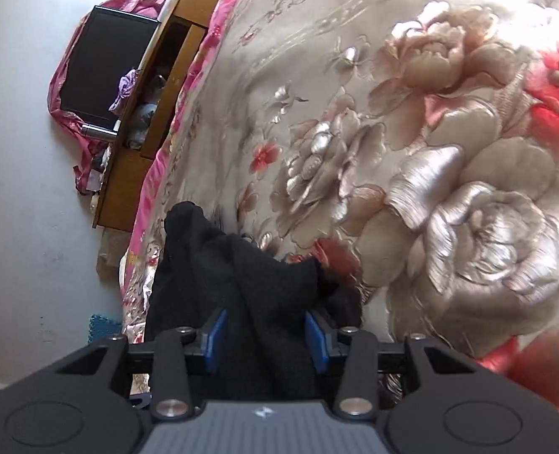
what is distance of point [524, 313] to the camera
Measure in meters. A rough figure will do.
0.09 m
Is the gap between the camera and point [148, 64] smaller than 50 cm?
no
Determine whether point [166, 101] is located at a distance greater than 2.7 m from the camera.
no
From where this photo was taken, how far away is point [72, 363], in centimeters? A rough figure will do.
6 cm
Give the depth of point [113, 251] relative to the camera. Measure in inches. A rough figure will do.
65 in
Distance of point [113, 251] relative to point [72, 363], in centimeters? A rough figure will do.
184 cm
